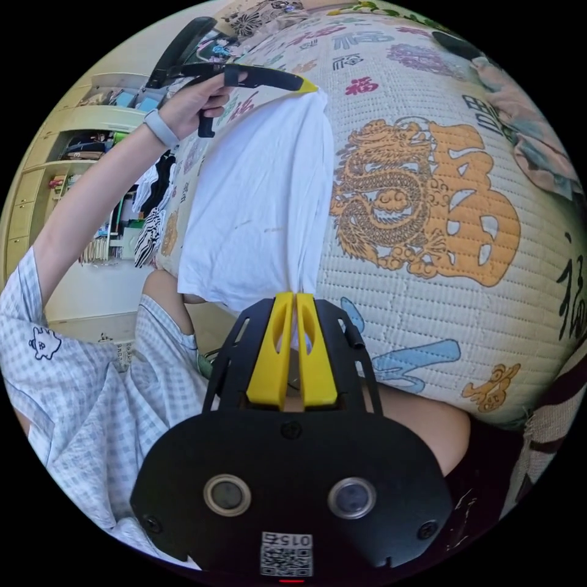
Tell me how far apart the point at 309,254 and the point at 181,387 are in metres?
0.300

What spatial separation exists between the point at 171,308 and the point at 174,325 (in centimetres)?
5.7

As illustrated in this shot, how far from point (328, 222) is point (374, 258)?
0.181 feet

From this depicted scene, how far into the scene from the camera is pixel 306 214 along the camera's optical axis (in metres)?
0.151

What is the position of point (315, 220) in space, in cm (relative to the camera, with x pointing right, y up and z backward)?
(1.9, 7.2, -15.0)

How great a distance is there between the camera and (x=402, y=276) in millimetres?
113

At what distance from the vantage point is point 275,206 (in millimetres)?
173

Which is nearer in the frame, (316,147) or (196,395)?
(316,147)

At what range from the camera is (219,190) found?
0.218 meters

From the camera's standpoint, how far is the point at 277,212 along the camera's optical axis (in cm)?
17.1

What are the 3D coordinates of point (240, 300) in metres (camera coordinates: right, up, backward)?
(-0.071, -0.004, -0.216)

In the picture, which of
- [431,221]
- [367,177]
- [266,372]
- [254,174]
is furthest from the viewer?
[254,174]

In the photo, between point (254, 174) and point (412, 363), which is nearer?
point (412, 363)

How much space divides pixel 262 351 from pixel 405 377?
11.6cm

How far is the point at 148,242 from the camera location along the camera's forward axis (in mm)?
505

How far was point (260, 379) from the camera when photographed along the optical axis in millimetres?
65

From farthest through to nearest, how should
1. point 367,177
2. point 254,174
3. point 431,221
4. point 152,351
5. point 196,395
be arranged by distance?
point 152,351, point 196,395, point 254,174, point 367,177, point 431,221

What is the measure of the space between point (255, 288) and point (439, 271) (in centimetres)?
18.2

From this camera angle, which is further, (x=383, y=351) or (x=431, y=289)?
(x=383, y=351)

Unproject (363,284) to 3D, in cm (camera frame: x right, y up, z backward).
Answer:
(5.6, 1.1, -13.2)

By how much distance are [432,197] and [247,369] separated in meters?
0.166

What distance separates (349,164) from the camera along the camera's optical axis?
0.127 meters

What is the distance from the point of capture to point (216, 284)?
9.16 inches
